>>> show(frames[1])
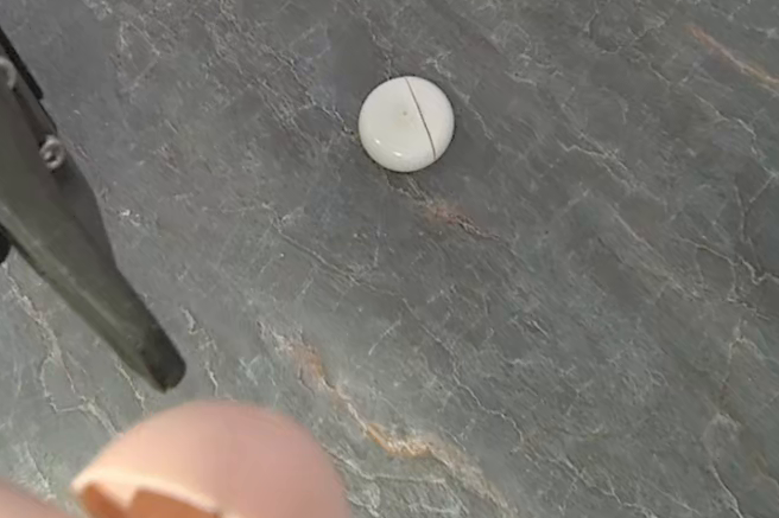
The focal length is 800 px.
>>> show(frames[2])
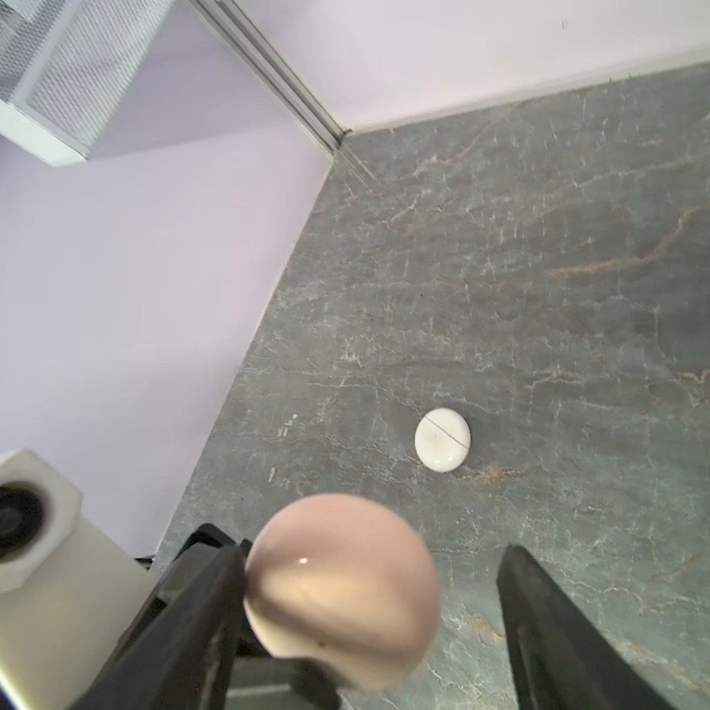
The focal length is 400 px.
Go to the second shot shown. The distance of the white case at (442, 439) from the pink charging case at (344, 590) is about 256 mm.
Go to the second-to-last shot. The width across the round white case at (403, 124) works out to 50 mm.
